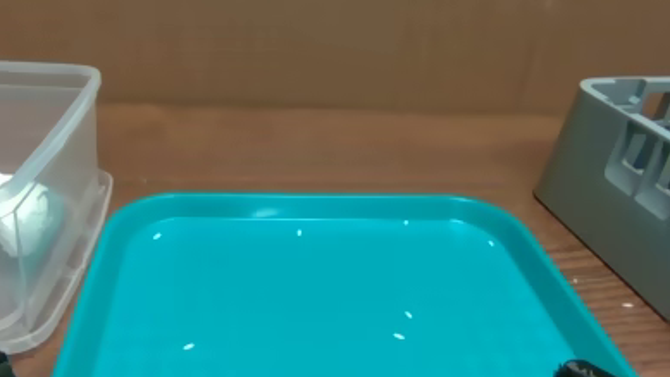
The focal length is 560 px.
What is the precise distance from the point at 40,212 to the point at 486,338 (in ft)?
0.85

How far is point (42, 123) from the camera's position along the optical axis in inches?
15.07

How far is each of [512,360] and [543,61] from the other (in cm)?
40.4

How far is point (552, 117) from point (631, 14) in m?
0.13

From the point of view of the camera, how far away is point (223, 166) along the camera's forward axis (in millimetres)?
493

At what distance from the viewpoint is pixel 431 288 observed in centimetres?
37.3

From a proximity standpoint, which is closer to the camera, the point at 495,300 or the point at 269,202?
the point at 495,300

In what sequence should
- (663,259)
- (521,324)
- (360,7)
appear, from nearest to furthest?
1. (521,324)
2. (663,259)
3. (360,7)

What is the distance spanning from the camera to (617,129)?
417mm

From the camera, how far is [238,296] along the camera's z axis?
345 millimetres

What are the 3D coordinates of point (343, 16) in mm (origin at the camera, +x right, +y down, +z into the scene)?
(8, -175, 570)

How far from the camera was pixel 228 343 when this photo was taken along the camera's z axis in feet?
1.02

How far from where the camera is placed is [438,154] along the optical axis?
21.98 inches

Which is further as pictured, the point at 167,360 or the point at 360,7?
the point at 360,7

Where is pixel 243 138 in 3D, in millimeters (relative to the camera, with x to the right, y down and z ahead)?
(-90, -49, 541)

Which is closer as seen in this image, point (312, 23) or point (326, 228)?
point (326, 228)

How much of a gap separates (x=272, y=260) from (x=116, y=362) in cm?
12.4

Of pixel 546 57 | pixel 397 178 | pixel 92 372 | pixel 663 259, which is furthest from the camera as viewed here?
pixel 546 57

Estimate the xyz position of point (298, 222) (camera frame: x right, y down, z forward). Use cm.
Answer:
(-2.8, 2.6, 42.2)

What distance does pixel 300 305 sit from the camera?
13.59 inches

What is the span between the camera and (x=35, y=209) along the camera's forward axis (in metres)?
0.27

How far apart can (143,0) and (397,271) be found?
0.36m

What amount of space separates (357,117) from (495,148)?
0.14 m
